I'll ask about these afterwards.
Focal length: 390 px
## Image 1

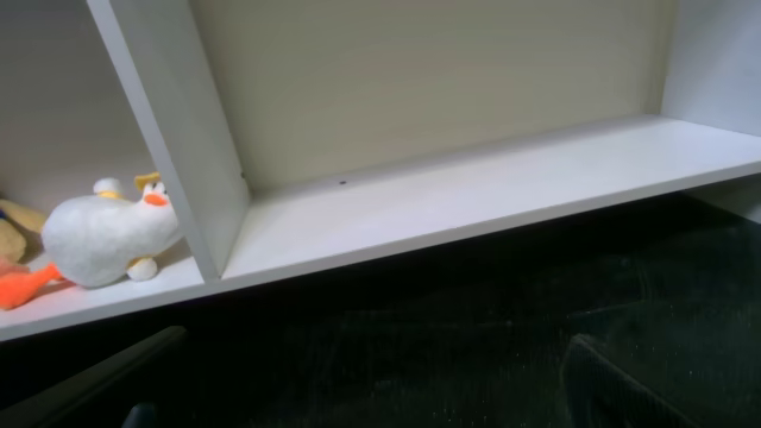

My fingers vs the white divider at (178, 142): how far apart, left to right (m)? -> left by 0.150 m
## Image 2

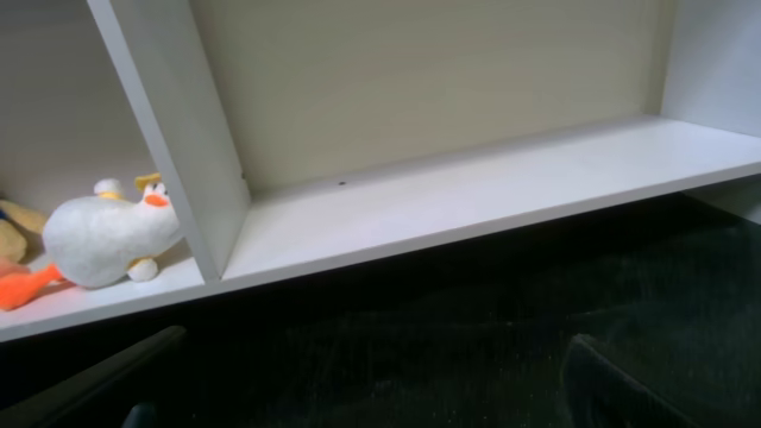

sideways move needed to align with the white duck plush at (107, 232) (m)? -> left by 0.220 m
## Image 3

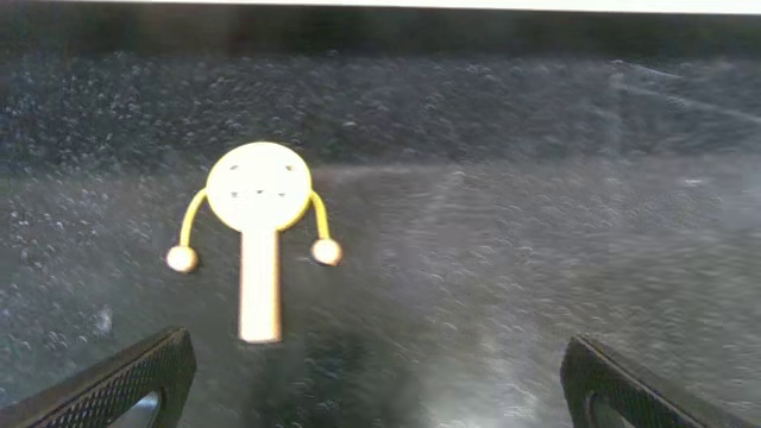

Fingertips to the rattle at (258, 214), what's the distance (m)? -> 0.116 m
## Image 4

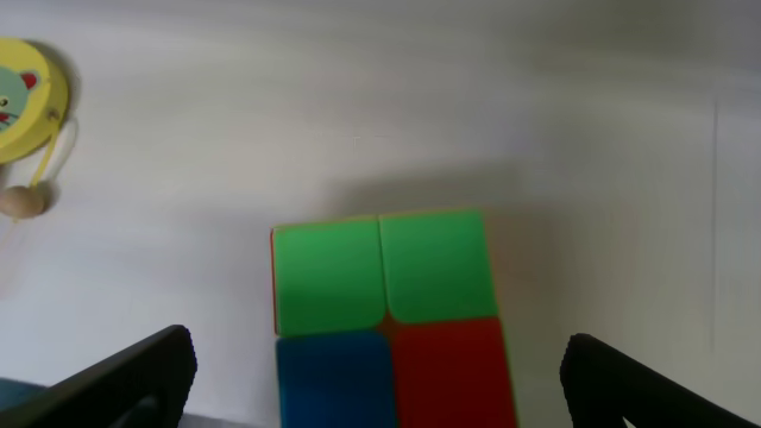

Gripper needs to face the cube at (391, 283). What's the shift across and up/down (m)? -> right by 0.003 m / up by 0.014 m
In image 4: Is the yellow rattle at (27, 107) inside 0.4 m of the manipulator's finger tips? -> yes
